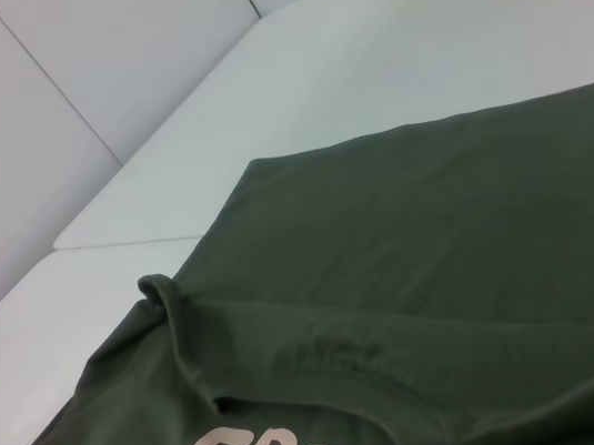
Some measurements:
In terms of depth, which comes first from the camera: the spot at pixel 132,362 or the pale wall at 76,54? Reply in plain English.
Should be the spot at pixel 132,362.
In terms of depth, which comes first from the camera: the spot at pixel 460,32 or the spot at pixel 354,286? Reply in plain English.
Should be the spot at pixel 354,286.
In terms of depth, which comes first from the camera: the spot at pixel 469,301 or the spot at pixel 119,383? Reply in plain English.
Should be the spot at pixel 469,301.
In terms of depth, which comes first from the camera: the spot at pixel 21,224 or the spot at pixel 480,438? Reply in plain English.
Should be the spot at pixel 480,438.
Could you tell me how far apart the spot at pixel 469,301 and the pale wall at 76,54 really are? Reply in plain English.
Straight line: 77.0 cm.
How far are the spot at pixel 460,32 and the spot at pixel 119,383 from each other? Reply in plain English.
About 47.3 cm, straight-line.
